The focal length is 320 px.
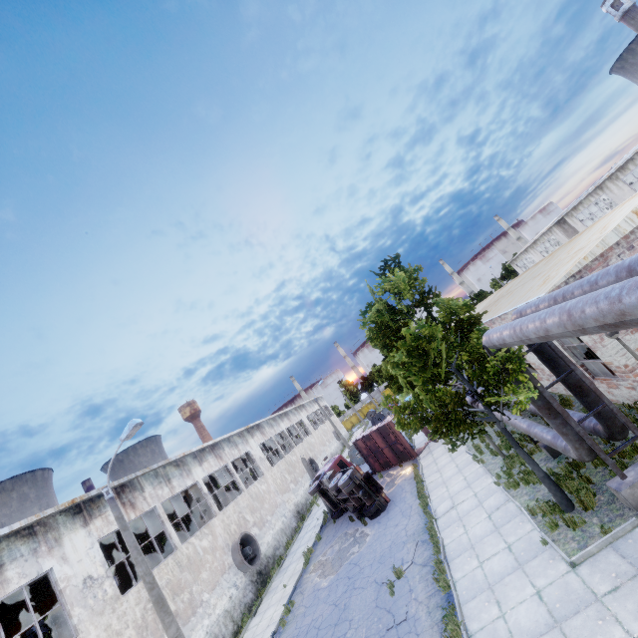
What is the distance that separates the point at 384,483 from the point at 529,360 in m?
13.1

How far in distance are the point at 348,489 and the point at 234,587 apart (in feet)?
29.1

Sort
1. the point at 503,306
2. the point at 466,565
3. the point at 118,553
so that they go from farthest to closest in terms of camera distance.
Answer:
1. the point at 118,553
2. the point at 503,306
3. the point at 466,565

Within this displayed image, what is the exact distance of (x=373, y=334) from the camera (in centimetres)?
1085

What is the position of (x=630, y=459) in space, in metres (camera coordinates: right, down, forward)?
(9.09, 4.09, 9.31)

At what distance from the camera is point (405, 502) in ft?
57.5

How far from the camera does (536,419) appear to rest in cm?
1570

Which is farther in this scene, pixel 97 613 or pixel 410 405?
pixel 97 613

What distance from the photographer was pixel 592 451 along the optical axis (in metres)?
8.70

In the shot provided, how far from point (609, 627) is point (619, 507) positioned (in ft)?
10.6

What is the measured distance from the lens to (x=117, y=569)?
31500mm

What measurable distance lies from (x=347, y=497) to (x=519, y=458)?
13365mm

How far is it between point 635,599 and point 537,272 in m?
14.6

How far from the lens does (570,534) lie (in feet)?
27.7

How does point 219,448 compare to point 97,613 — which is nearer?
point 97,613

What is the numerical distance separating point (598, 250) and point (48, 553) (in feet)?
77.2

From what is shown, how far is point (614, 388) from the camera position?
38.5 feet

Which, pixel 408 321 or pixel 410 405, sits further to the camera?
pixel 408 321

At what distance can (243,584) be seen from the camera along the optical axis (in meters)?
19.5

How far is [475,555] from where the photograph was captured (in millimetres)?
10195

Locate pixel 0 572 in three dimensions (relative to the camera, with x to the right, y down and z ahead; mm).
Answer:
(-11318, 9016, 11336)

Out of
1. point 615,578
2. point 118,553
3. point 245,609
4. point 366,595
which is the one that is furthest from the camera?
point 118,553

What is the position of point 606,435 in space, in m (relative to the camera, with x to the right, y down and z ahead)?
(8.15, 3.29, 9.04)
